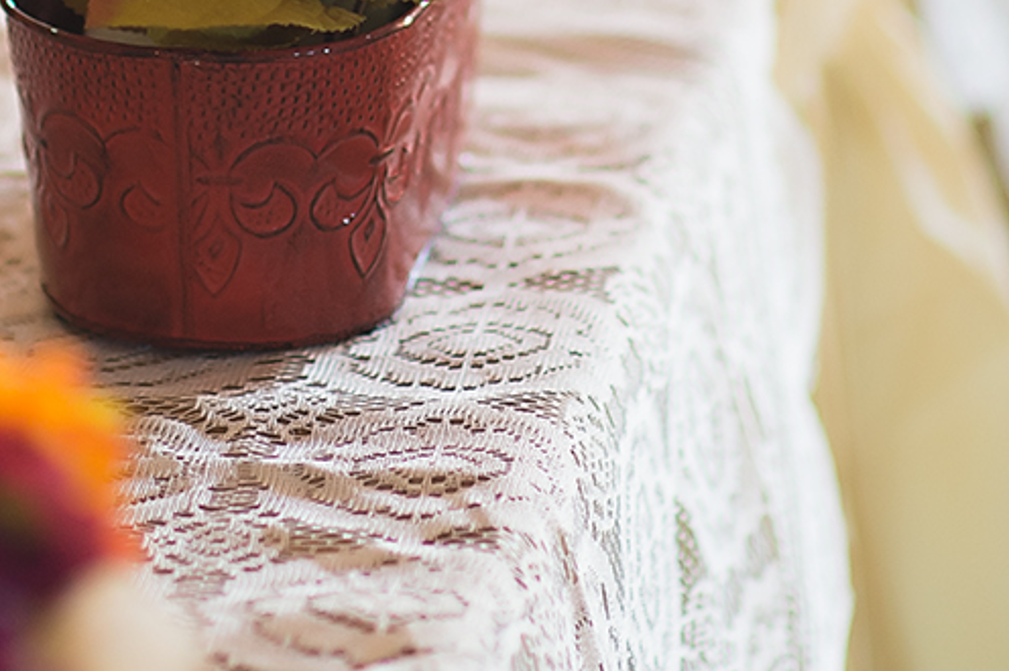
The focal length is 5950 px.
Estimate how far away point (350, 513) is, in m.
1.467
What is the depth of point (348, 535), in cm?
145.9
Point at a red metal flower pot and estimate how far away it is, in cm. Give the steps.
Pixel: (239, 169)
Edge pixels: (31, 177), (458, 161)
Size in the image = √((458 − 31)² + (177 − 161)²) = 427 px
Real size ≈ 10.8 cm
Distance = focal length × real size ÷ size in the image = 5950 × 10.8 ÷ 427 = 150.5 cm
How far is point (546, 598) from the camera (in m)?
1.464
